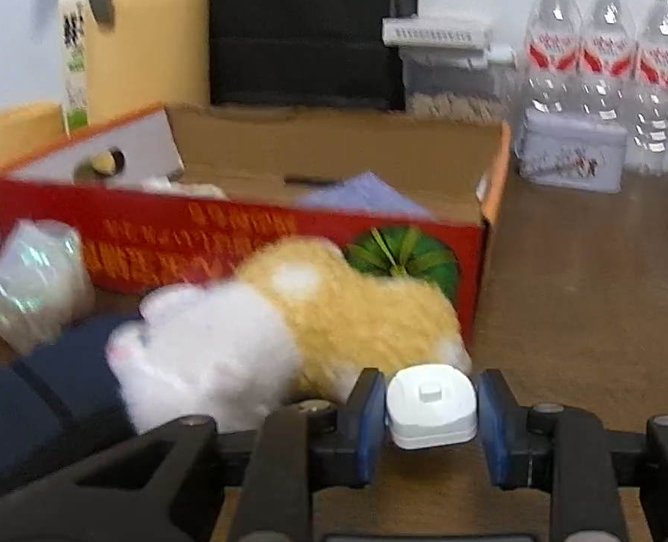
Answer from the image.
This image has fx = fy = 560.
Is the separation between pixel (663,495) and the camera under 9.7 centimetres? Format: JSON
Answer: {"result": true}
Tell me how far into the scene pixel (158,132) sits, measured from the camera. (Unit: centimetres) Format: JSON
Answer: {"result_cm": 50.1}
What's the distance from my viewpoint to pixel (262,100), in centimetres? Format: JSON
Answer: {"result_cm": 61.7}
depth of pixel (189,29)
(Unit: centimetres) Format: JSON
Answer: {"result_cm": 51.3}
